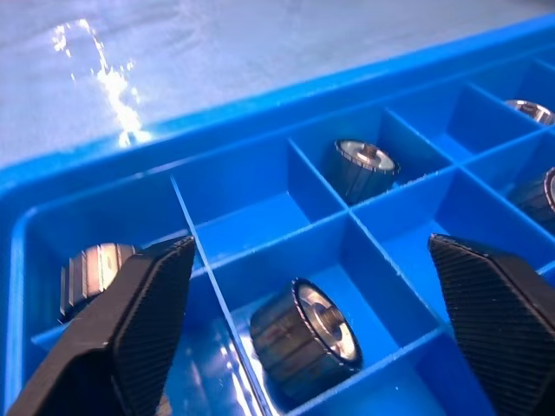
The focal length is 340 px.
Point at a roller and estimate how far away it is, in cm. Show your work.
Pixel: (303, 334)
Opposite edges: (263, 367), (342, 315)
Size in pixels = sqrt((342 - 263)^2 + (367 - 315)^2) = 95 px
Physical size: about 3.4 cm
Distance from the camera = focal length * physical size / size in pixels = 340 * 3.4 / 95 = 12.2 cm
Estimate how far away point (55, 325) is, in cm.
11.2
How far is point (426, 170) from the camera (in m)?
0.166
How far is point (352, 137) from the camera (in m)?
0.174
